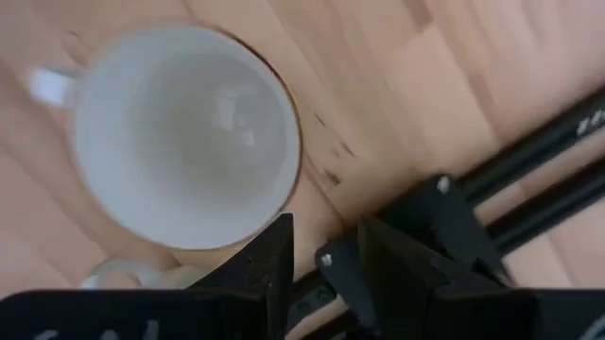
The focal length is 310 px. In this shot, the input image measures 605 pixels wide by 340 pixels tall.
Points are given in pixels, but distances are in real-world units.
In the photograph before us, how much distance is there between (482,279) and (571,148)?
26.7 cm

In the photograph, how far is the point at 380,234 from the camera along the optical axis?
8.6 cm

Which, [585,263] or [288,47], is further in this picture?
[585,263]

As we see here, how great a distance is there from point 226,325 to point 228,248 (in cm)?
23.5

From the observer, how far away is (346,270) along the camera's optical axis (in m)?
0.245

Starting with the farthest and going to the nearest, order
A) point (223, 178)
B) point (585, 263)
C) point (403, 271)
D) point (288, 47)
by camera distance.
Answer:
point (585, 263), point (223, 178), point (288, 47), point (403, 271)

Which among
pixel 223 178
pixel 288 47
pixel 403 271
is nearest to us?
pixel 403 271

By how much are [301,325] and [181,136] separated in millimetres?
196

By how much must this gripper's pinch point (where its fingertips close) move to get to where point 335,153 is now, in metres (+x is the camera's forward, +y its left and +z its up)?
(0.136, -0.017, 0.033)

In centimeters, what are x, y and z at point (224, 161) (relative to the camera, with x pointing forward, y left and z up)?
(24.4, 6.0, 0.8)

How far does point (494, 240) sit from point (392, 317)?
0.221 m

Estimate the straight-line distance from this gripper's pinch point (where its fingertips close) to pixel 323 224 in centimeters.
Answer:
15.3

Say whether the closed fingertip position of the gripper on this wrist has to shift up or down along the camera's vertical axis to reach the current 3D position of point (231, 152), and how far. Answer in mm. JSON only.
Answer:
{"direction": "up", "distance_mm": 34}

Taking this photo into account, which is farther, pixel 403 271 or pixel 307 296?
pixel 307 296

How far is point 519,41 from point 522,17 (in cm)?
1.6

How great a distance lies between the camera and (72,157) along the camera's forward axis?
23.8 centimetres

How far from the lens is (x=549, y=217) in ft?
0.818

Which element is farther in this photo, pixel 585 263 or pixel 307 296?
pixel 585 263

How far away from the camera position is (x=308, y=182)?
25.1 cm

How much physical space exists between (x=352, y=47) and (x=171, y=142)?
0.155m

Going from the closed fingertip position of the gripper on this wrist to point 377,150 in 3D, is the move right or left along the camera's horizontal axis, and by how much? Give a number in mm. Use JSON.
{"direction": "right", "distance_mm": 51}

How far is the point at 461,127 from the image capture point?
24.5 centimetres

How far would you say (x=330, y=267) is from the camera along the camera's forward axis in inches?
9.61

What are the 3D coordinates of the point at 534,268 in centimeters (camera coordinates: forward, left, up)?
(27.6, -21.3, -8.8)

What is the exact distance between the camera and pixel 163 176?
0.792 feet

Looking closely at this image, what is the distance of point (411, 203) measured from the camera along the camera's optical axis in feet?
0.769

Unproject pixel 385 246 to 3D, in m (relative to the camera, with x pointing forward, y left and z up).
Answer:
(0.081, -0.022, -0.020)
